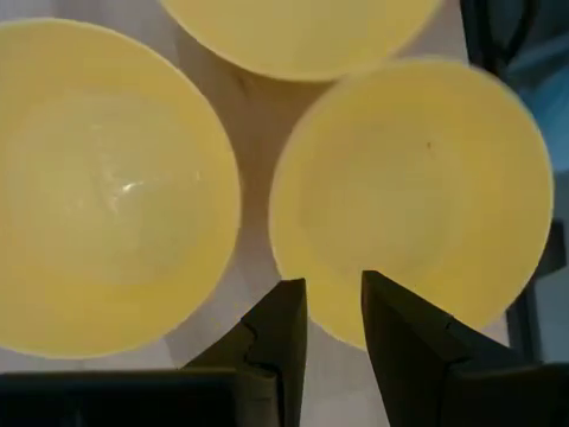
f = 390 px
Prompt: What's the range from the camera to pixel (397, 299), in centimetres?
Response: 8.4 cm

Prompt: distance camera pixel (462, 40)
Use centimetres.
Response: 18.2 cm

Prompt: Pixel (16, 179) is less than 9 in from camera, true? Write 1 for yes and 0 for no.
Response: 1

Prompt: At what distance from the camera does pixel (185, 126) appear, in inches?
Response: 5.6 in

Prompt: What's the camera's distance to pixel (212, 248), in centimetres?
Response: 14.1 cm

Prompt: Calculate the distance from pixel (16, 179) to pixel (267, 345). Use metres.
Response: 0.126 m

